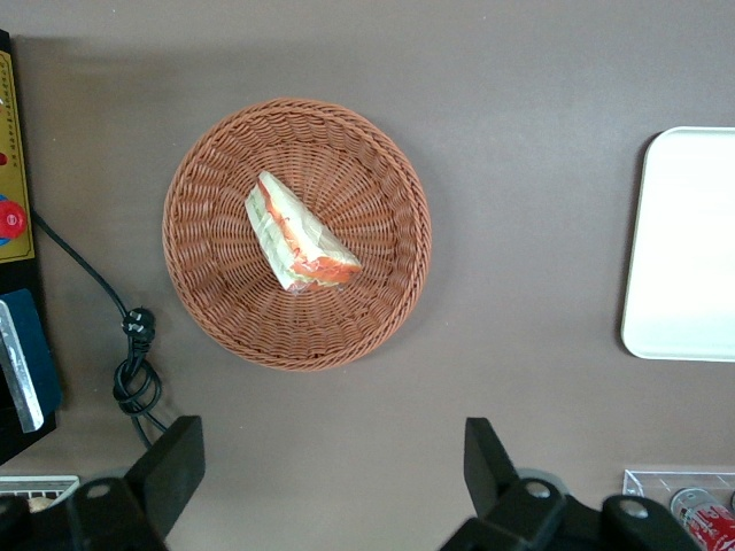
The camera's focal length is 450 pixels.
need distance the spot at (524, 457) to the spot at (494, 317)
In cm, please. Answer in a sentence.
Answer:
Between the spot at (524, 457) and the spot at (494, 317), the distance is 19 centimeters.
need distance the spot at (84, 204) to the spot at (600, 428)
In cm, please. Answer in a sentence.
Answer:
Between the spot at (84, 204) and the spot at (600, 428), the distance is 69 centimeters.
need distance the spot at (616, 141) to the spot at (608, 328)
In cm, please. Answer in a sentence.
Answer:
Between the spot at (616, 141) and the spot at (608, 328), the distance is 22 centimeters.
